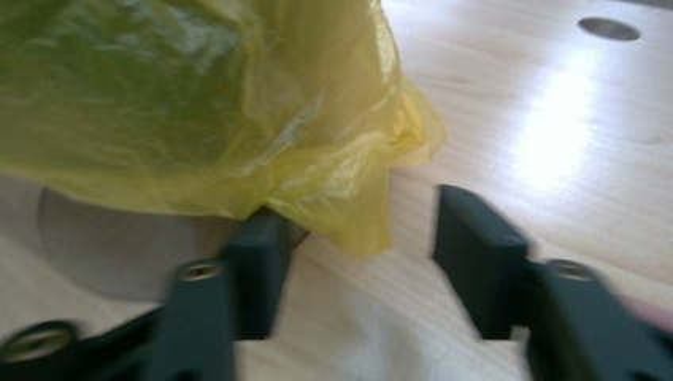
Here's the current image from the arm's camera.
[request] Estimate how far from the lens the spot at (x=611, y=211) is.
[reply] 16.6 cm
[request] What depth would a depth sensor at the camera report for the spot at (x=499, y=356)?
[reply] 12.1 cm
[request] Which is nearer to the camera, would you say: the spot at (x=470, y=223) or the spot at (x=53, y=364)?
[reply] the spot at (x=53, y=364)
